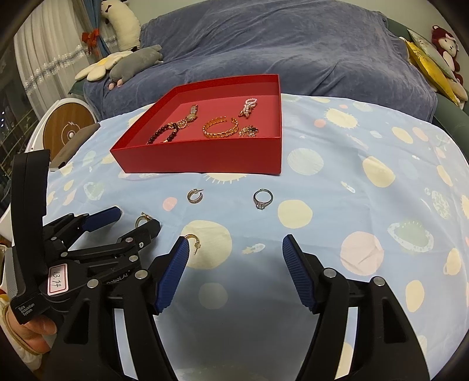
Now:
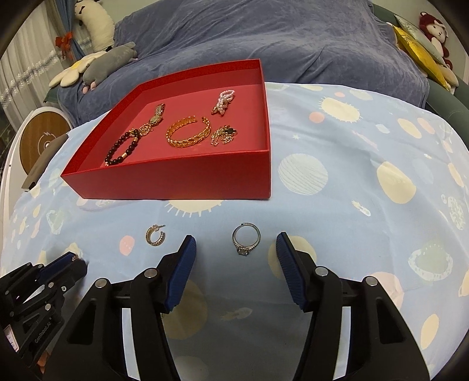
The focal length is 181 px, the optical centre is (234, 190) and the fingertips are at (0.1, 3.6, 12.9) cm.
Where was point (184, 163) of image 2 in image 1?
[217, 144]
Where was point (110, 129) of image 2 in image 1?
[150, 121]
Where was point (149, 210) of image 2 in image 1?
[189, 180]
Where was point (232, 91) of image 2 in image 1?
[254, 99]
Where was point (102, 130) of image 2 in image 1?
[144, 122]
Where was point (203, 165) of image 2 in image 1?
[232, 148]
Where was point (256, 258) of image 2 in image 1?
[269, 211]
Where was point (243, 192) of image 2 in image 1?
[262, 168]
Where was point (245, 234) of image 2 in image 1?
[262, 196]
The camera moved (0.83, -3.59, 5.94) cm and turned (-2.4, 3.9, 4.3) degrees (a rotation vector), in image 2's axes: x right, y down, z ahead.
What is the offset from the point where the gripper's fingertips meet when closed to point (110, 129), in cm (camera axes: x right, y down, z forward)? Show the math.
Match in image 1: (150, 121)
Lens distortion: too large to triangulate
Estimated depth ≈ 22.8 cm
Right of the camera ≈ -19.9 cm
Down from the camera ≈ -9.8 cm
From the fingertips = (right, down, depth) - fingertips = (-19.9, -9.8, 22.8) - (0.1, 3.6, 12.9) = (-20.0, -13.4, 9.9) cm
Between the fingers? no
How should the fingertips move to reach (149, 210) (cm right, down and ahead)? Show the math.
Match in image 1: (189, 180)
Lens distortion: too large to triangulate
Estimated depth ≈ 15.4 cm
Right of the camera ≈ -8.0 cm
Down from the camera ≈ 1.9 cm
From the fingertips = (right, down, depth) - fingertips = (-8.0, 1.9, 15.4) - (0.1, 3.6, 12.9) = (-8.1, -1.7, 2.5) cm
Between the fingers? no
